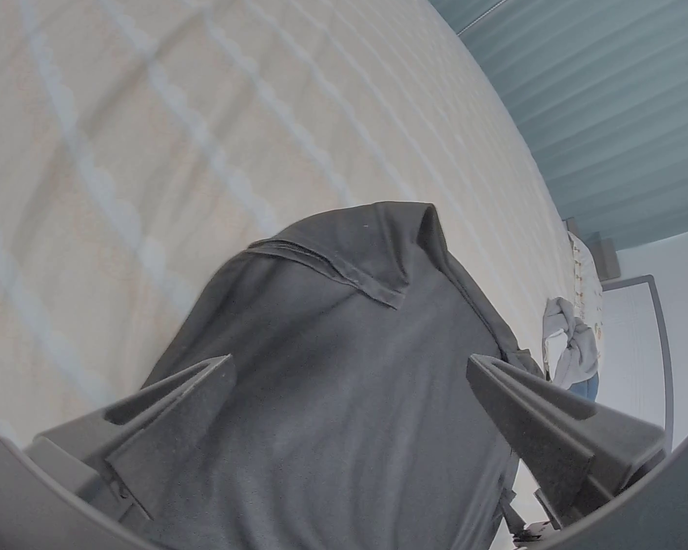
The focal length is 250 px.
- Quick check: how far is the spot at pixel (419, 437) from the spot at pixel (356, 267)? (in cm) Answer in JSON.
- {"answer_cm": 18.0}
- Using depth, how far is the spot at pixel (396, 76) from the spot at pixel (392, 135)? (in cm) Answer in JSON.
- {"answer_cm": 14.0}
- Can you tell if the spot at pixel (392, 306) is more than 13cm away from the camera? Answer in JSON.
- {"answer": true}
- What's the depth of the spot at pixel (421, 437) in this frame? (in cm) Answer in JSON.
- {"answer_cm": 22.6}
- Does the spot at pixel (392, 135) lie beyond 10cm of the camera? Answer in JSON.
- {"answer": true}
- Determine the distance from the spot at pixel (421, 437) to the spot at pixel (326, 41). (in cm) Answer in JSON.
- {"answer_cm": 46.0}
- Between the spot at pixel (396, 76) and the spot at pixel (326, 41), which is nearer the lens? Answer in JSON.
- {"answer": "spot at pixel (326, 41)"}
